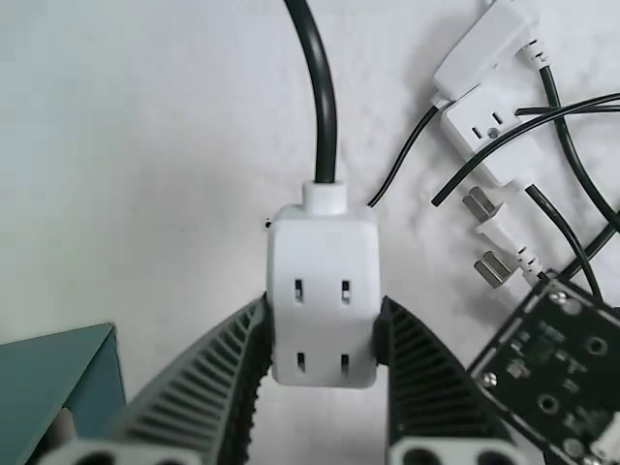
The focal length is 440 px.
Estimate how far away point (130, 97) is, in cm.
26.7
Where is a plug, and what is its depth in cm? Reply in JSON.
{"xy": [324, 291], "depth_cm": 11.6}
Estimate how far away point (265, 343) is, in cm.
11.7
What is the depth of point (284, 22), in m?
0.248
